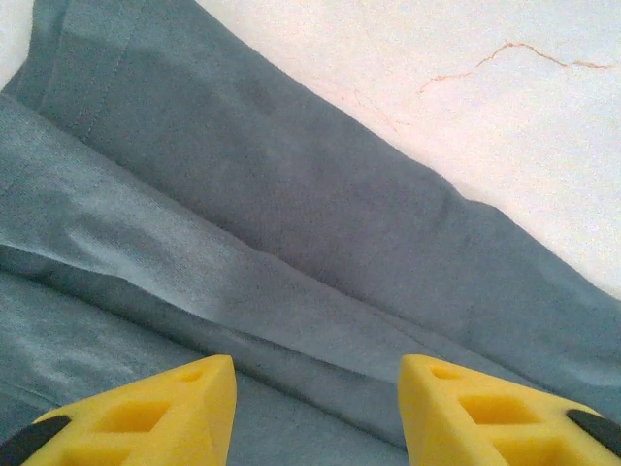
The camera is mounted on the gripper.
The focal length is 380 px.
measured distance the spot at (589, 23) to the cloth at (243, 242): 23.5 centimetres.
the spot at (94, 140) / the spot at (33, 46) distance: 4.3 centimetres.
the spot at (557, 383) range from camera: 21.1 centimetres.
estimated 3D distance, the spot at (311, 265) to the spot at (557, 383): 15.7 centimetres.
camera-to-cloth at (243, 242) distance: 17.1 centimetres.
